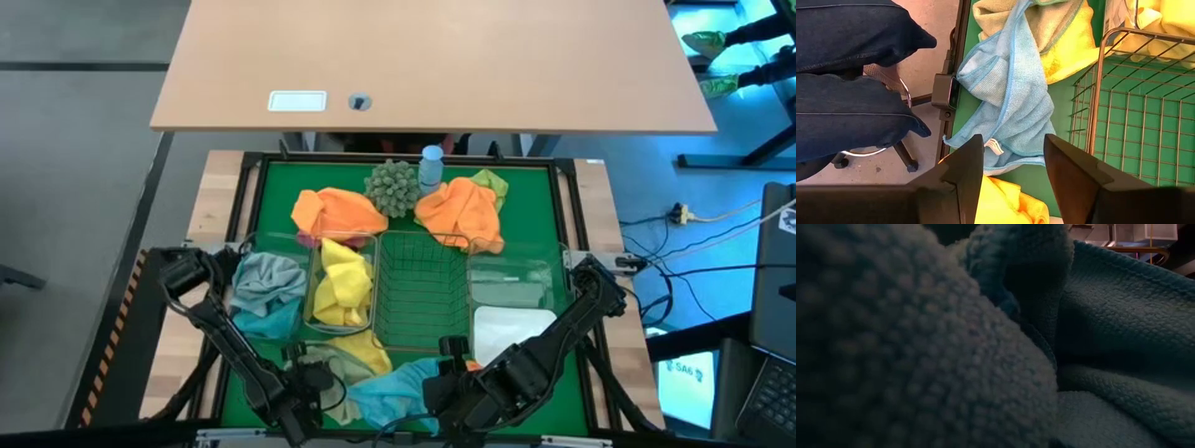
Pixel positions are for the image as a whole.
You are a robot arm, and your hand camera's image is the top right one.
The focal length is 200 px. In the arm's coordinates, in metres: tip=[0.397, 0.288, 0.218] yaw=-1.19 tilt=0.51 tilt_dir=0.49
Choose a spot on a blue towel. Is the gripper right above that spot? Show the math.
Blue towel: at (1010, 93)
Going straight down, the gripper lands at: (1009, 143)
Gap right in the image ≈ 0.001 m
Gap up in the image ≈ 0.060 m
Image right, in the arm's axes = (cos(yaw), sin(yaw)) = (cos(-1.19), sin(-1.19)) = (0.372, -0.928)
Image up, in the arm's axes = (-sin(yaw), cos(yaw)) = (0.928, 0.372)
Move = gap right * image right + gap up * image up = 0.001 * (0.372, -0.928) + 0.060 * (0.928, 0.372) = (0.056, 0.021) m
Goal = tip + move = (0.397, 0.288) + (0.056, 0.021) = (0.453, 0.309) m
Length of the move = sqrt(0.056^2 + 0.021^2) = 0.060 m
Lined up (within 0.02 m)? 0.060 >= 0.02, so no
